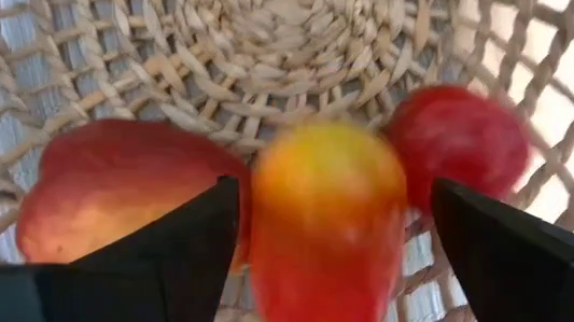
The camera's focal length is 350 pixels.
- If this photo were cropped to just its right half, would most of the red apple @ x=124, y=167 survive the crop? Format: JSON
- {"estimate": "no"}
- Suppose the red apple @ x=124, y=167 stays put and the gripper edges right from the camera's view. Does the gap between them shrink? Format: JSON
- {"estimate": "no"}
